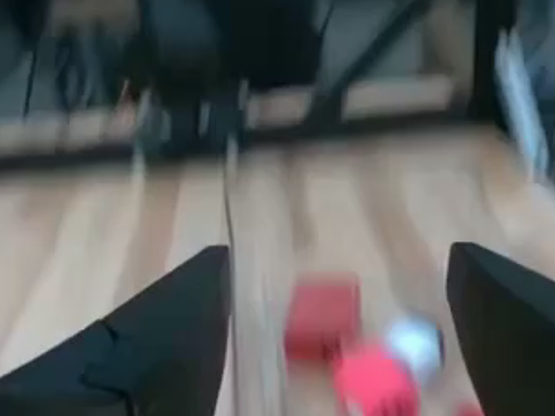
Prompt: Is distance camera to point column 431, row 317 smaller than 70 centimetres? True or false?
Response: True

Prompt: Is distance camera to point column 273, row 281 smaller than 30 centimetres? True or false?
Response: False

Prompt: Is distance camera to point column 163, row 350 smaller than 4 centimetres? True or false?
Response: False

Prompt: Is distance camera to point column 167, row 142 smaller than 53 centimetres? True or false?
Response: False

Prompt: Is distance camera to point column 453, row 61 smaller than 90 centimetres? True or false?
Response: True

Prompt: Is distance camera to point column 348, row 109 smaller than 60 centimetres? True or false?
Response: False

